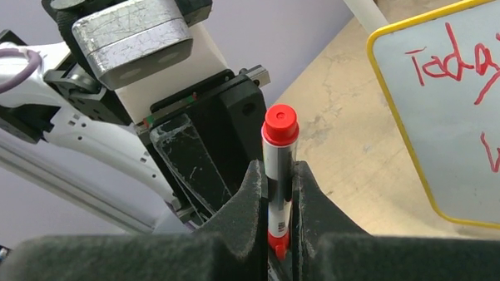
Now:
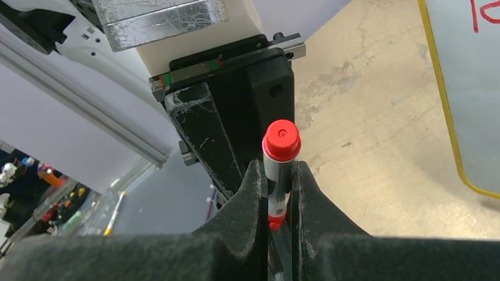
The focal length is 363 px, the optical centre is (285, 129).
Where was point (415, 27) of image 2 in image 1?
[374, 79]
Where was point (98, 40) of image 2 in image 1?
[84, 124]
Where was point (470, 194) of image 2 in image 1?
[446, 224]
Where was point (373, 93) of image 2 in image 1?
[345, 142]
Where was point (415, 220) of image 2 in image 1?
hidden
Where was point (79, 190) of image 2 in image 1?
hidden
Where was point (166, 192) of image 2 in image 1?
hidden
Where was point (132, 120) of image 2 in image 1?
[114, 196]
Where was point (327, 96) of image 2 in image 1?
[303, 149]
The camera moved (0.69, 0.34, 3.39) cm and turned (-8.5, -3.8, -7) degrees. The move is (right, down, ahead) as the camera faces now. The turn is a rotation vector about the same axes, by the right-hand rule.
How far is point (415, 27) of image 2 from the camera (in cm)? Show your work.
In image 1: (374, 79)
Lens distortion: small
Corrected for the turn = (374, 79) rotated by (8.5, 3.8, 7) degrees = (412, 35)
Shift in y = 35 - 27 = 8 px, too small to triangulate
Depth ≈ 56.1 cm
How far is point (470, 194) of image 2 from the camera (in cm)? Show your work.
In image 1: (446, 224)
Lens distortion: small
Corrected for the turn = (446, 224) rotated by (8.5, 3.8, 7) degrees = (460, 190)
Shift in x = 460 - 470 = -10 px
Pixels from centre = 460 - 285 = 175 px
Depth = (focal length × move right - pixels from centre × move ahead) / shift = (363 × 0.69 - 175 × 3.39) / (-10) = (250.47 - 593.25) / (-10) = -342.78 / (-10) = 34.3 cm
